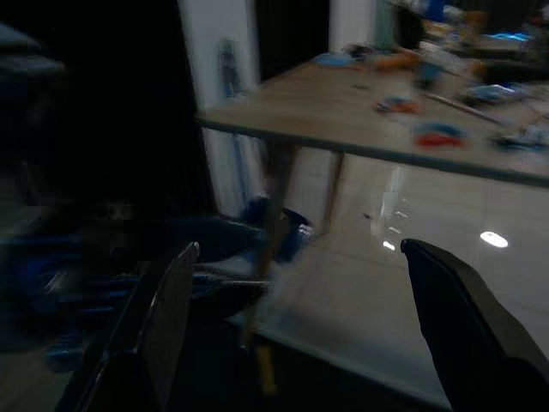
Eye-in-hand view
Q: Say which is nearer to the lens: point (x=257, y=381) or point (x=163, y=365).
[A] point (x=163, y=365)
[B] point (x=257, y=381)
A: A
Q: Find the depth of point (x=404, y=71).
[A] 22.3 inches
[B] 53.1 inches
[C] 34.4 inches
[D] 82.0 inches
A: C
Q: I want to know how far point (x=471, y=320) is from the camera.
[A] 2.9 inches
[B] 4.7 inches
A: A
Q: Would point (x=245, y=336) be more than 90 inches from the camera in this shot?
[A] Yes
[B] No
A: B
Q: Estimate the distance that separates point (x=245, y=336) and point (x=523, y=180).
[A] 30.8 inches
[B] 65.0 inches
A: A
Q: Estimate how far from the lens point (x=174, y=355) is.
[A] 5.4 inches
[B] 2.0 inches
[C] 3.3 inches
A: C
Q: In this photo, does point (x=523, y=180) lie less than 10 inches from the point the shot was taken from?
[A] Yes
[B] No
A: B
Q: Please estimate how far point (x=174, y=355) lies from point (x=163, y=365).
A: 0.3 inches.
